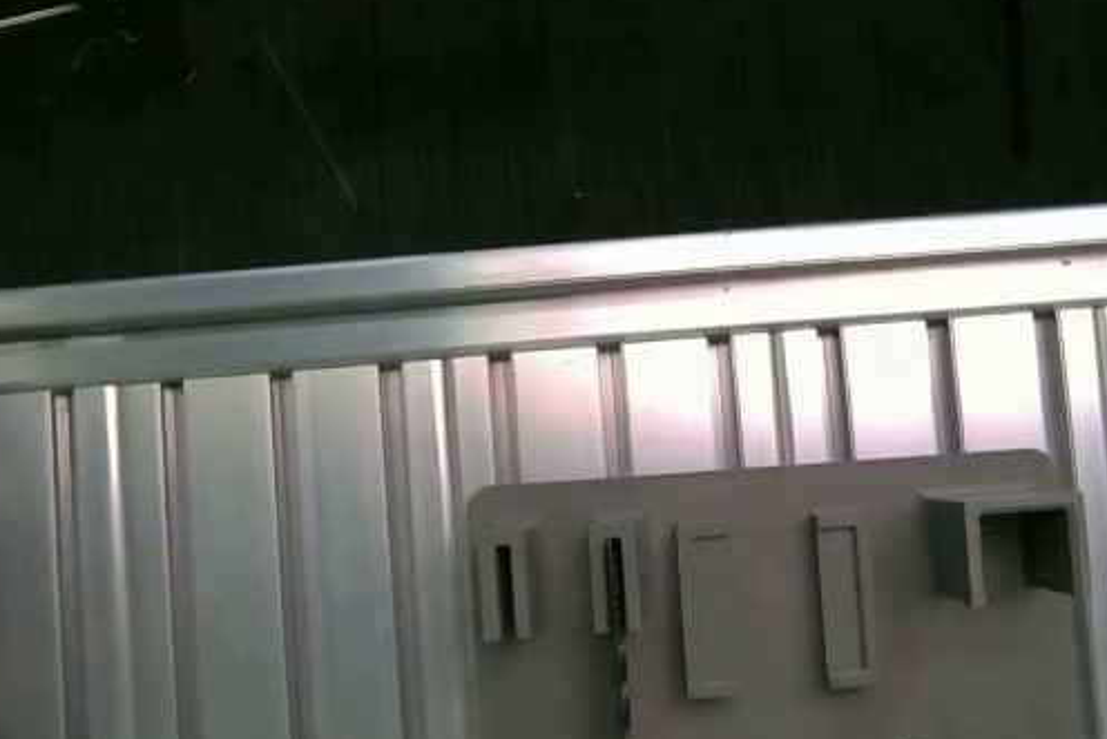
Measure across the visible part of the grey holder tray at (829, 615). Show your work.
Actual size ≈ 21.6 cm
Opposite edges: (482, 729), (1089, 688)
Apparent size = √((1089 - 482)² + (729 - 688)²) = 608 px
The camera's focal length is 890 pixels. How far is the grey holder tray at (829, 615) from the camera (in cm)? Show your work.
Depth = focal length × actual size / apparent size = 890 × 21.6 / 608 = 31.6 cm
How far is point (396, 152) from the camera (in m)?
1.130
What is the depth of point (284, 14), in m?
1.136
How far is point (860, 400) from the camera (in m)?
0.320
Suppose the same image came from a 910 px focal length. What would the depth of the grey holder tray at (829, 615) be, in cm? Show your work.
Depth = focal length × actual size / apparent size = 910 × 21.6 / 608 = 32.3 cm
